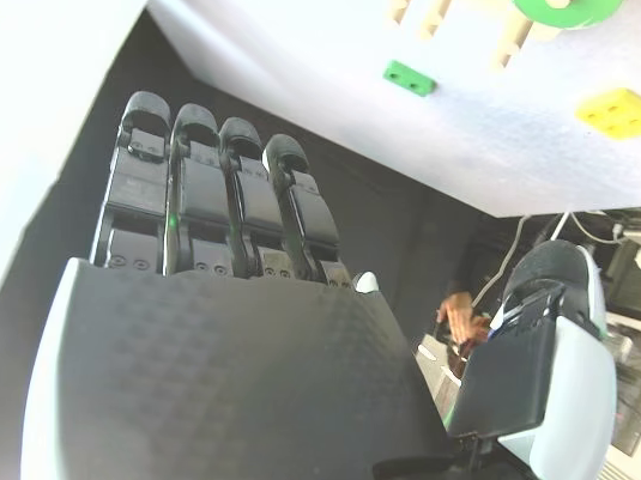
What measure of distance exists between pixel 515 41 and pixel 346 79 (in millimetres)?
279

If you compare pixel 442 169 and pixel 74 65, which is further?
pixel 442 169

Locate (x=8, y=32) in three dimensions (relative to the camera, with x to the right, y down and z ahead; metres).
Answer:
(-0.245, -0.163, 0.324)

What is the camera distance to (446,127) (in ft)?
1.525

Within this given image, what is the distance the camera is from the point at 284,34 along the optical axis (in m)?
0.414

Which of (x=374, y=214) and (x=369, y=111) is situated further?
(x=374, y=214)

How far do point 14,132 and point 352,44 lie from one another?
31.4cm

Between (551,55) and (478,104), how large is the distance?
109 millimetres

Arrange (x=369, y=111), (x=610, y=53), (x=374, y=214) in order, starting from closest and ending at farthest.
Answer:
1. (x=610, y=53)
2. (x=369, y=111)
3. (x=374, y=214)

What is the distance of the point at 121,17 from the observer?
0.347 m

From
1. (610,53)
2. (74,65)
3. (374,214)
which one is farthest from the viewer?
(374,214)

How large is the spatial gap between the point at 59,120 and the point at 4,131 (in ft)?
0.147

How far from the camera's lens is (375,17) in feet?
1.046

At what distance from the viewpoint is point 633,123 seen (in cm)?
29.0

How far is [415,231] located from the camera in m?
1.051

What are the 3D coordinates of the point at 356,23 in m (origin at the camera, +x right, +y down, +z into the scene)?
(0.030, -0.178, 0.338)

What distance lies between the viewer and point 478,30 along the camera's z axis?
11.01 inches

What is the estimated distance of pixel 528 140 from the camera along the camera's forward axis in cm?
40.7

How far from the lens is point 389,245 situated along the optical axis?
39.95 inches

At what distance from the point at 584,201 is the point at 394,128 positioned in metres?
0.263

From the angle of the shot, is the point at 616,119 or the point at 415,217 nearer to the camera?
the point at 616,119

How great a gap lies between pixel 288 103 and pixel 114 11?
1.071ft

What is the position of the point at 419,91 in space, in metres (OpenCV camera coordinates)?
(0.097, -0.144, 0.394)
